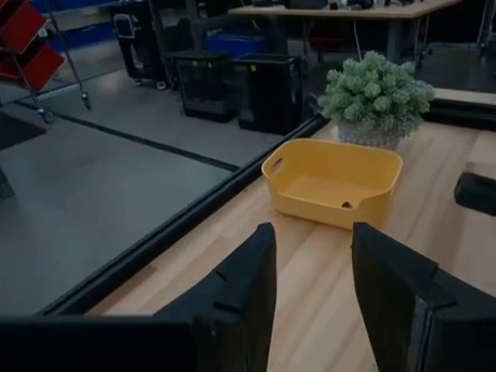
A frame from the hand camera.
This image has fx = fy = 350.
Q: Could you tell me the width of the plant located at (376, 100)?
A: 10cm.
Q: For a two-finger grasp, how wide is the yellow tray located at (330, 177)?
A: 15cm.
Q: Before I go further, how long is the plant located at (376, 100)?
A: 14cm.
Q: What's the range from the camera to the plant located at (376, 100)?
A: 45cm.
